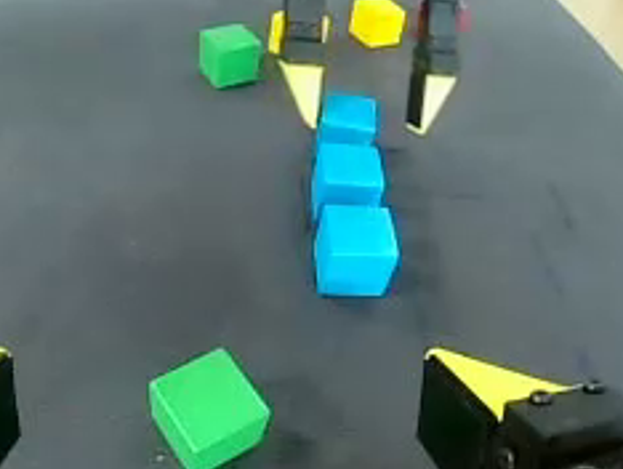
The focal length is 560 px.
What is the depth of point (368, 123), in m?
0.301
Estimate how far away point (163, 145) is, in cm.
32.0
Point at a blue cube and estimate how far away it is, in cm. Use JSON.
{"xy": [355, 235], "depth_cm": 23.6}
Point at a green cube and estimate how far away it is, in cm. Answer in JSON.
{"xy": [206, 406], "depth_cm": 17.0}
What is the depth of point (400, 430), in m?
0.195
